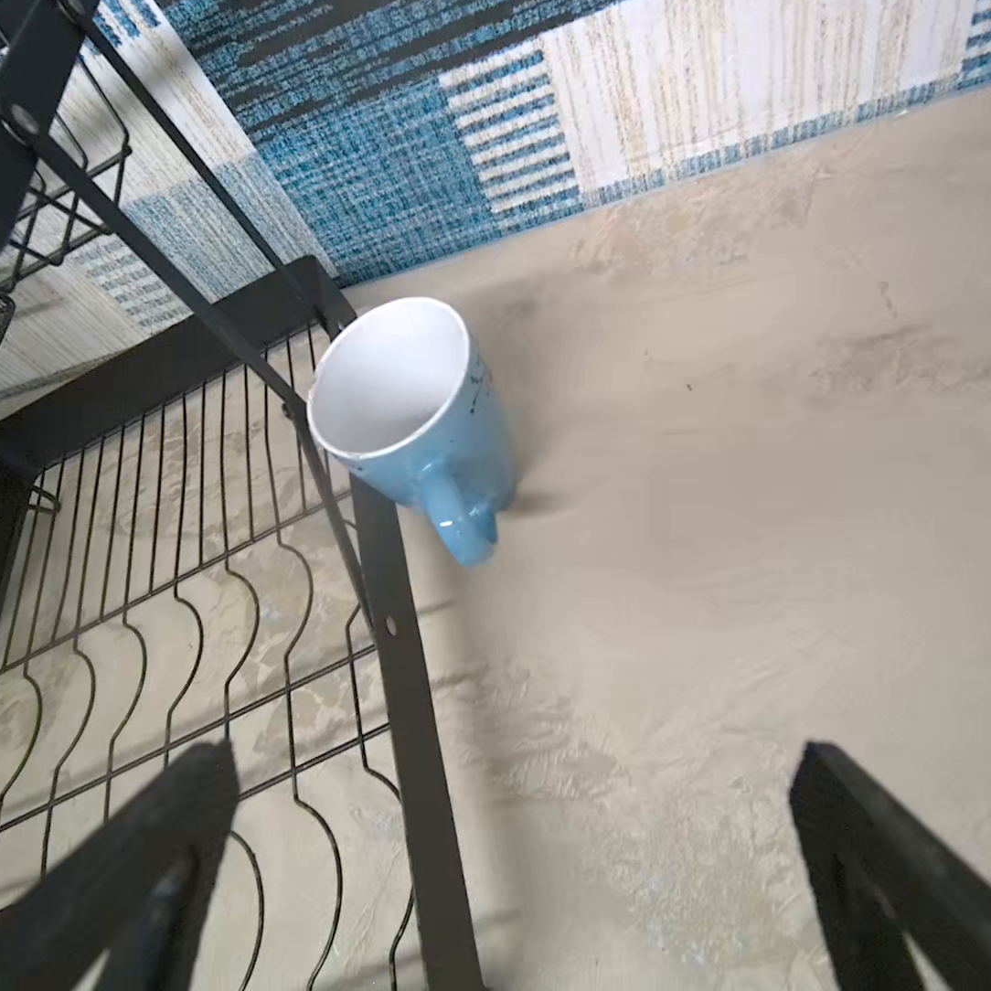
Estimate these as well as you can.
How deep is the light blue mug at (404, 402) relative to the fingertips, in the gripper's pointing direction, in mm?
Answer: Close to 234 mm.
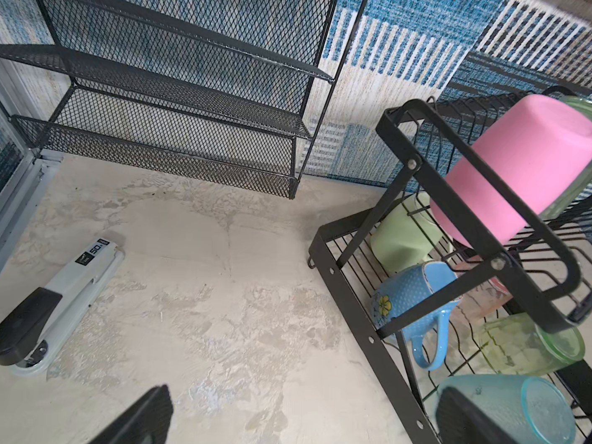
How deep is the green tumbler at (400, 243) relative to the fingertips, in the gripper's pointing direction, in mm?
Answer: Close to 309 mm.
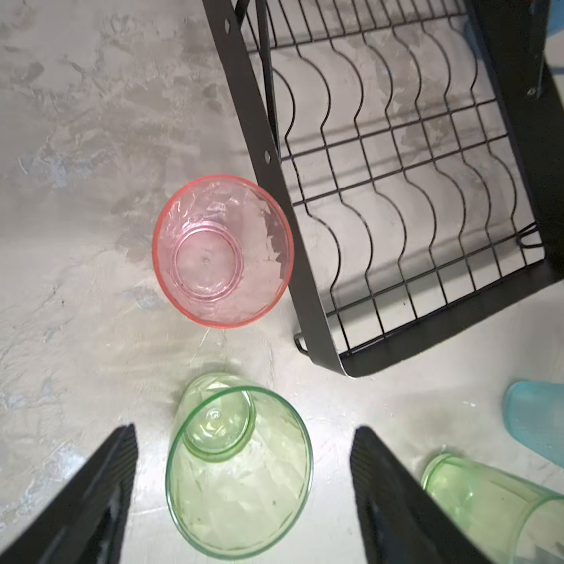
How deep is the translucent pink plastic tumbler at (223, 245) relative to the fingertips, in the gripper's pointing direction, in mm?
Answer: Close to 196 mm.
